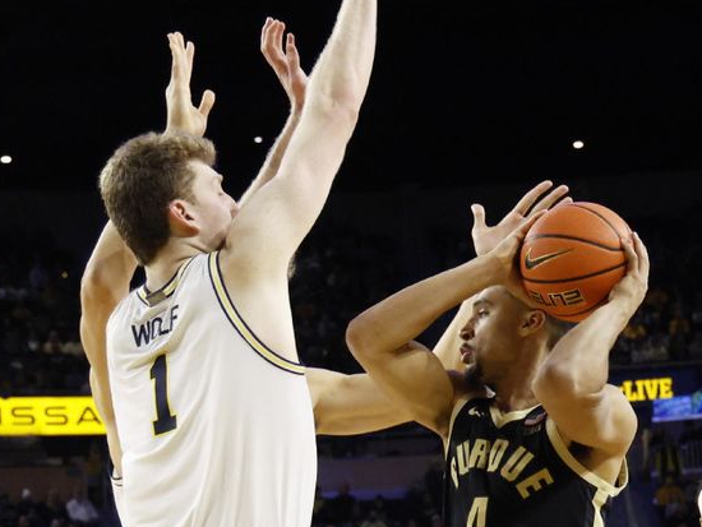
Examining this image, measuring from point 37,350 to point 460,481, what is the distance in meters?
22.3

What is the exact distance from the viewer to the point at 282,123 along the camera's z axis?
27.0m

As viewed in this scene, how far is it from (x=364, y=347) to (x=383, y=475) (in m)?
21.3

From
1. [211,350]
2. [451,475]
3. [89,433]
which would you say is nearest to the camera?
[211,350]

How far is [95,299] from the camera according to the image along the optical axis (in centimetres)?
485

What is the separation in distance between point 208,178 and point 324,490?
2189cm

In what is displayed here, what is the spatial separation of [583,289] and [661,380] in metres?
22.5

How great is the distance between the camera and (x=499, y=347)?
4310 mm

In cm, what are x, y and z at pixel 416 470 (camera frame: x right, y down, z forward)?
(117, 369, 2518)

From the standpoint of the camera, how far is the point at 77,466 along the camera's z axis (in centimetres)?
2423

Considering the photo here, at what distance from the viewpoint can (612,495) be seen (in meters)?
4.09

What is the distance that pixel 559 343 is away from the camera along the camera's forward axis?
12.8ft

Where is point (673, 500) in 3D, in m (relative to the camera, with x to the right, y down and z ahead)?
(5.22, 3.85, 22.88)

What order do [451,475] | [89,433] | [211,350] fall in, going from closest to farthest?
1. [211,350]
2. [451,475]
3. [89,433]

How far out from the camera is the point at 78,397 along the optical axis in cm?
2412

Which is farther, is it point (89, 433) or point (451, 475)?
point (89, 433)

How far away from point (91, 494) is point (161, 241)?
69.6 feet

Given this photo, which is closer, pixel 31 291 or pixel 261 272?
pixel 261 272

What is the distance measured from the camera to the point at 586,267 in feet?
13.0

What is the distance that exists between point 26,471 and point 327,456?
17.3ft

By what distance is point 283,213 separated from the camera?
350 cm

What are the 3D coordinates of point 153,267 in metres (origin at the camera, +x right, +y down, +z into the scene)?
(-0.52, 0.01, 3.72)

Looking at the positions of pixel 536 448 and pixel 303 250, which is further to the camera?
pixel 303 250
